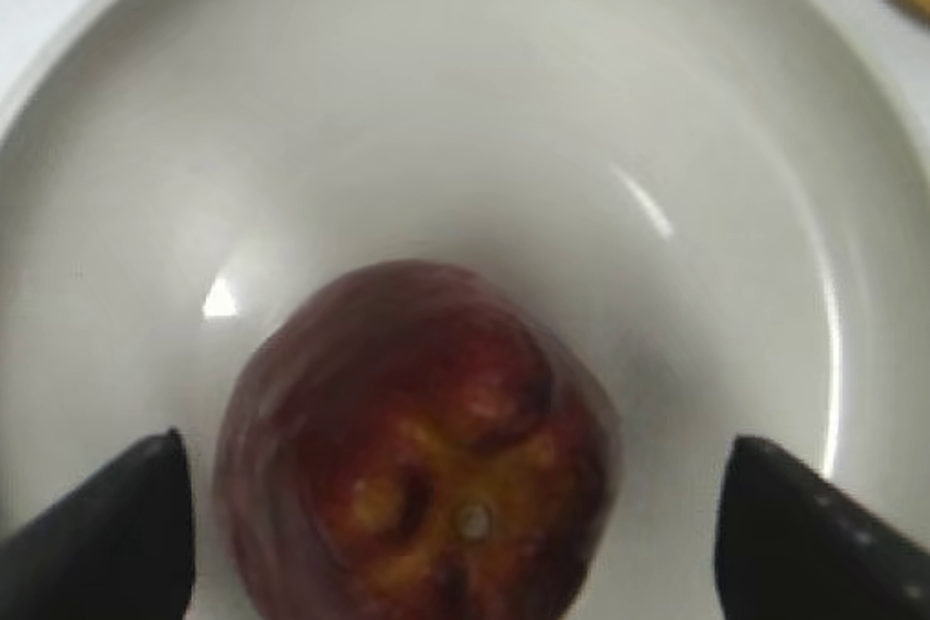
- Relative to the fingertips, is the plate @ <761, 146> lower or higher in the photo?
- higher
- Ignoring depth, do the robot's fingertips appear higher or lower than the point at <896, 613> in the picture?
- higher
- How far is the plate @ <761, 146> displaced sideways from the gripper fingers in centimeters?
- 7.5 cm to the right
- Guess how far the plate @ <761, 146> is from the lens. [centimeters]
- approximately 21.6 cm
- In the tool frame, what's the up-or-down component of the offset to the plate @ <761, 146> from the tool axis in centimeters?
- 2.4 cm up
